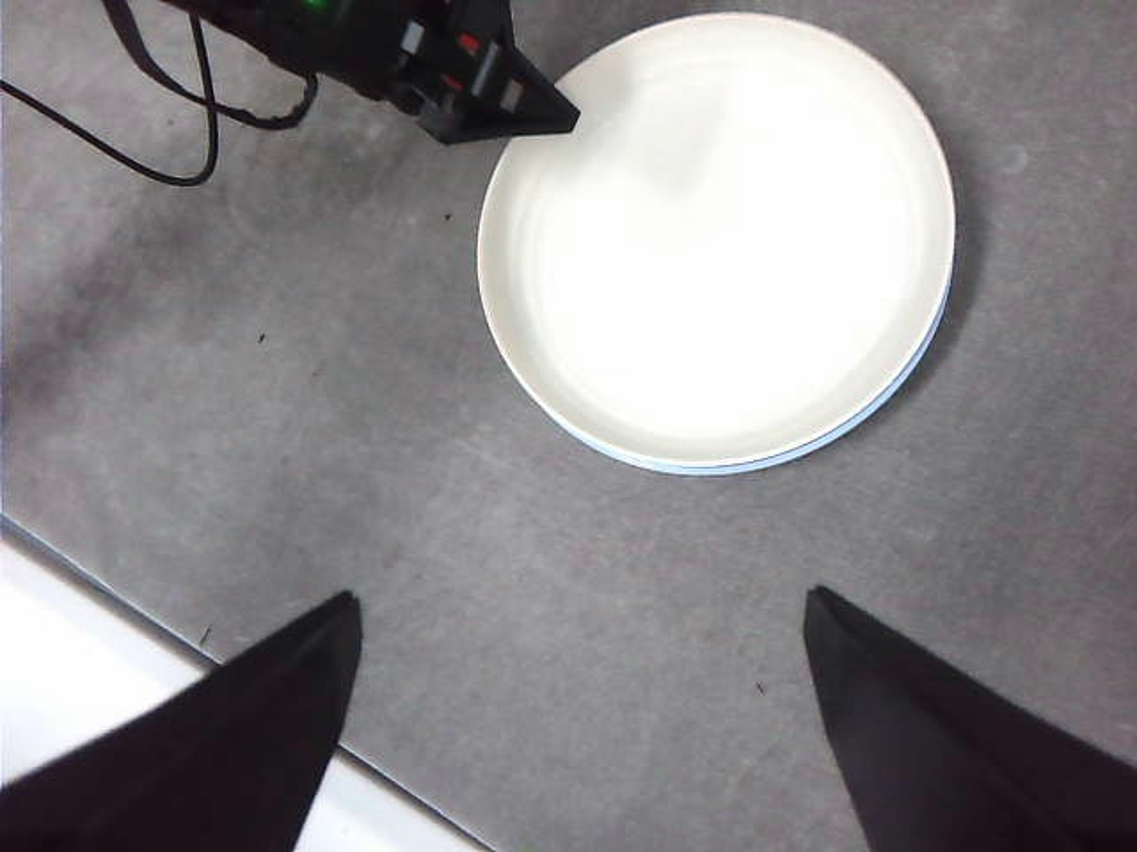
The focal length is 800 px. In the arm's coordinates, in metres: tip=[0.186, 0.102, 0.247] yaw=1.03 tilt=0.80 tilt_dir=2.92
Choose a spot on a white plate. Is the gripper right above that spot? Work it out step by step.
White plate: at (716, 265)
Going straight down, the gripper lands at: (752, 693)
Gap right in the image ≈ -0.002 m
Gap up in the image ≈ 0.191 m
Image right, in the arm's axes = (cos(yaw), sin(yaw)) = (cos(1.03), sin(1.03)) = (0.515, 0.857)
Image up, in the arm's axes = (-sin(yaw), cos(yaw)) = (-0.857, 0.515)
Move = gap right × image right + gap up × image up = -0.002 × (0.515, 0.857) + 0.191 × (-0.857, 0.515) = (-0.165, 0.097) m
New position = tip + move = (0.186, 0.102) + (-0.165, 0.097) = (0.021, 0.199) m
Distance to move = √((-0.165)² + 0.097²) = 0.191 m
Lined up (within 0.02 m)? 0.191 ≥ 0.02, so no
